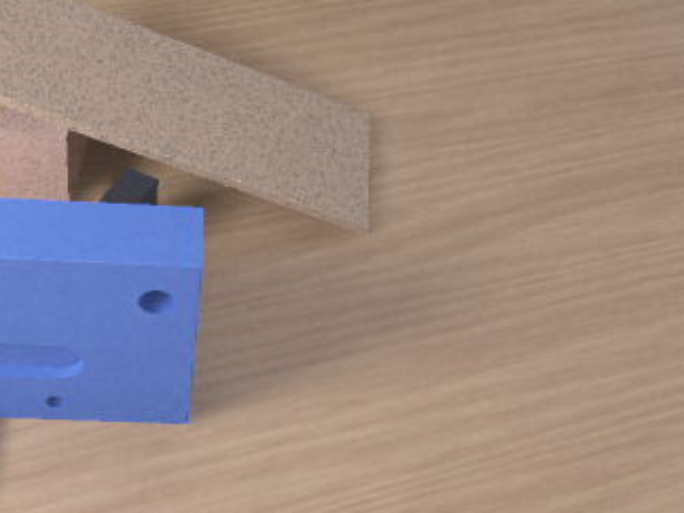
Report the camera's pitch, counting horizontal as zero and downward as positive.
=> 47 deg
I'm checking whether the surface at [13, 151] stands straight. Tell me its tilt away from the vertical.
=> 0 deg
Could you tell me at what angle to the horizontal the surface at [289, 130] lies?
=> 17 deg
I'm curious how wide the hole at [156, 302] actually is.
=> 16 mm
